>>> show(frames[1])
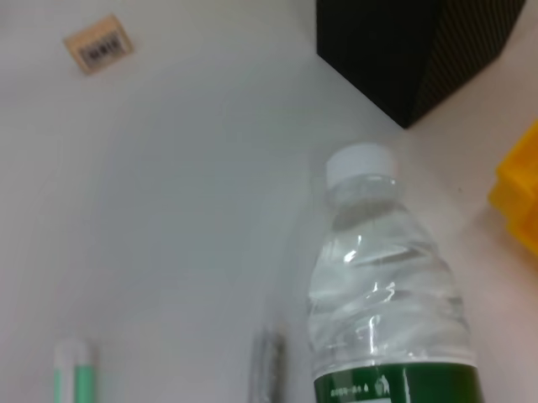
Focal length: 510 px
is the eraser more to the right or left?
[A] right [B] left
B
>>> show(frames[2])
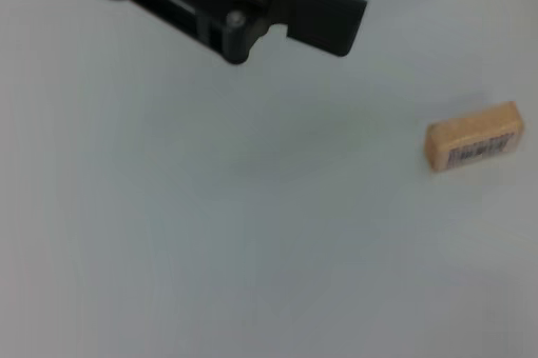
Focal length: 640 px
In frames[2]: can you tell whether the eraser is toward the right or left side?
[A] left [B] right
B
